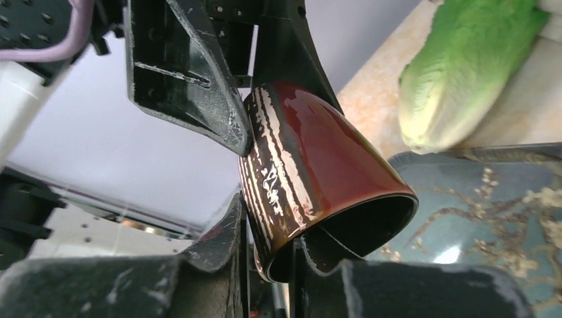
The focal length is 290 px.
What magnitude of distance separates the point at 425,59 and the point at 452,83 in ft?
0.15

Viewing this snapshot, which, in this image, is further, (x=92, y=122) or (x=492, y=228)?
(x=92, y=122)

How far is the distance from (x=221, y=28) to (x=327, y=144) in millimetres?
117

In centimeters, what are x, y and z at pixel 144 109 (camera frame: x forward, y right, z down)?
(15.1, -7.3, -2.7)

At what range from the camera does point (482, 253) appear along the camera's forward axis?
0.872 ft

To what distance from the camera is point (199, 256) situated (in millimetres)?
72

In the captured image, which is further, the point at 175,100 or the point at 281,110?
the point at 175,100

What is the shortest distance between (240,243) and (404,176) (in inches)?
13.10

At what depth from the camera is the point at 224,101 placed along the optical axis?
12.4cm

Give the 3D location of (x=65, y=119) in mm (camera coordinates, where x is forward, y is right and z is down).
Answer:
(569, -432, -83)

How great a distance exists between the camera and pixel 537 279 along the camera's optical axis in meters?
0.23

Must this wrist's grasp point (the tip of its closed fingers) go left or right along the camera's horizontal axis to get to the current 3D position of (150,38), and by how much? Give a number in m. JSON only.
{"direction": "left", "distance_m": 0.062}

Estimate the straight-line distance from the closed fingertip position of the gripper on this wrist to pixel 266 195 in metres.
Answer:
0.04

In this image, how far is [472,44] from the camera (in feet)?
0.91

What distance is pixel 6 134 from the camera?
249 millimetres

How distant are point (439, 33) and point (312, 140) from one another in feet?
0.93

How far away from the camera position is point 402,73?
348 mm

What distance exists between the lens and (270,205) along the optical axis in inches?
4.04

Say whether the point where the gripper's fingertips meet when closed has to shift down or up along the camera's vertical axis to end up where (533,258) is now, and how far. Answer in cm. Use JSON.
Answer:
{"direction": "down", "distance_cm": 6.1}

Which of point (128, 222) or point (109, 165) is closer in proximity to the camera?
point (109, 165)

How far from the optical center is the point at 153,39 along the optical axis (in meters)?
0.14

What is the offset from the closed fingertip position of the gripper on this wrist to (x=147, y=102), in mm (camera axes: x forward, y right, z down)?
(5, -68, -52)

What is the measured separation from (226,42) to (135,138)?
524 millimetres

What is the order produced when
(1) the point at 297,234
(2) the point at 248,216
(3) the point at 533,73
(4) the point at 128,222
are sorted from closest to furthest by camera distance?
(1) the point at 297,234 → (2) the point at 248,216 → (3) the point at 533,73 → (4) the point at 128,222

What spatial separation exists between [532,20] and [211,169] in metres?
0.63

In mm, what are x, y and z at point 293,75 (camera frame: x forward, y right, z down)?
(176, 7, -52)

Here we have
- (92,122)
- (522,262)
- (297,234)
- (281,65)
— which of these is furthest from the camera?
(92,122)
